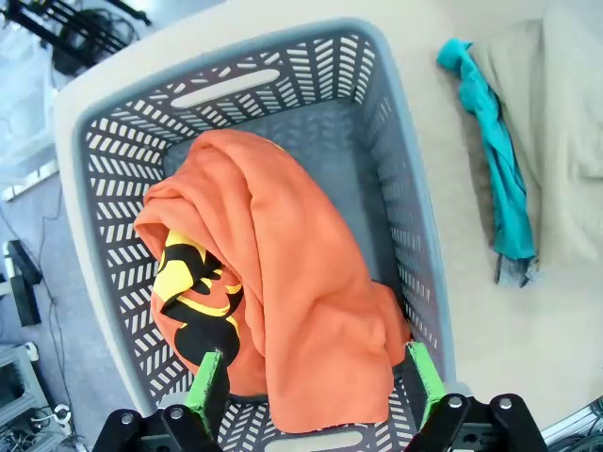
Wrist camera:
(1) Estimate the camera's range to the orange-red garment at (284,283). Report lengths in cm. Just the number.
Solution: 22.5
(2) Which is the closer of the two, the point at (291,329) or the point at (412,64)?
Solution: point at (291,329)
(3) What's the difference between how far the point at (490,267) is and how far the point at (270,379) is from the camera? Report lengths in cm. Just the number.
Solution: 7.3
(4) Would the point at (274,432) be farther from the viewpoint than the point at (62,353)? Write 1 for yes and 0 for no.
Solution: 0
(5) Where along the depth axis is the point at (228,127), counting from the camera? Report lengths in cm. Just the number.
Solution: 30.9
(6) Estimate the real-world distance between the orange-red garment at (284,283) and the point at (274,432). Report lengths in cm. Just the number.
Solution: 15.8
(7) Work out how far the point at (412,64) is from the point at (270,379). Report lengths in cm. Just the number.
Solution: 30.5
